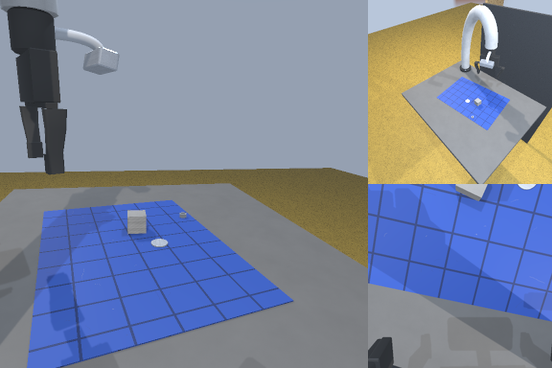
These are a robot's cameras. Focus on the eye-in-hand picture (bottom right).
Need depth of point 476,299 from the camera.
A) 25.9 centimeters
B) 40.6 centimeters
A
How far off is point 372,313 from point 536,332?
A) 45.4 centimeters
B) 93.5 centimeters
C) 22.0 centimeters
C
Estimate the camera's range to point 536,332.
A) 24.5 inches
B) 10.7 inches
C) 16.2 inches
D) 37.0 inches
B
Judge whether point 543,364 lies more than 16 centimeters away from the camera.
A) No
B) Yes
B
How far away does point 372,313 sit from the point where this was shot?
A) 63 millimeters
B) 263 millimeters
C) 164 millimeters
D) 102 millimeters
B
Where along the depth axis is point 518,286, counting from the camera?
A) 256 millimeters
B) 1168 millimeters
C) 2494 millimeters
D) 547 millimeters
A
